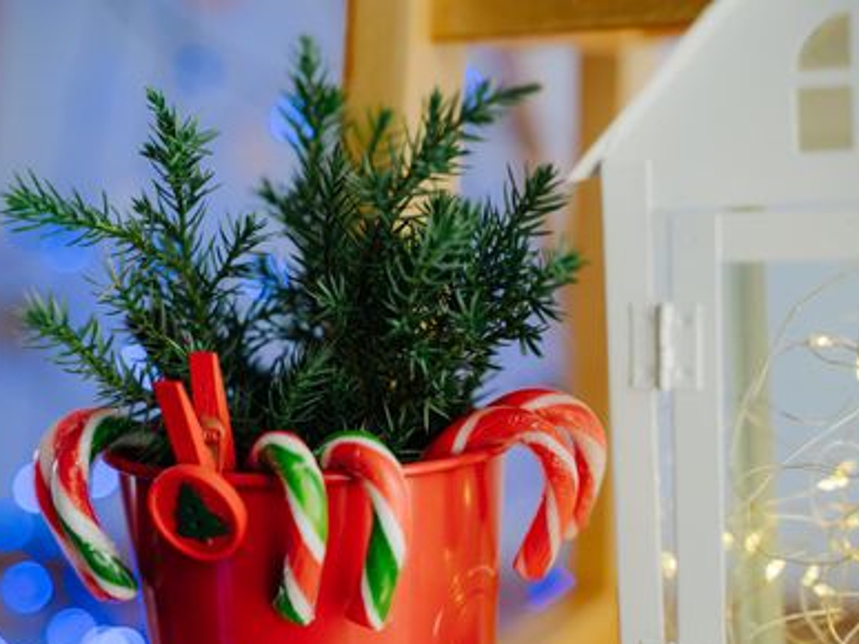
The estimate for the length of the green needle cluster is 158 mm.
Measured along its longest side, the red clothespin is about 56 mm.
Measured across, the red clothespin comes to 21 mm.
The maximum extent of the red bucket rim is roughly 108 mm.
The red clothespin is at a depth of 538 mm.
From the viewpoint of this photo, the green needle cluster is 583 mm away.
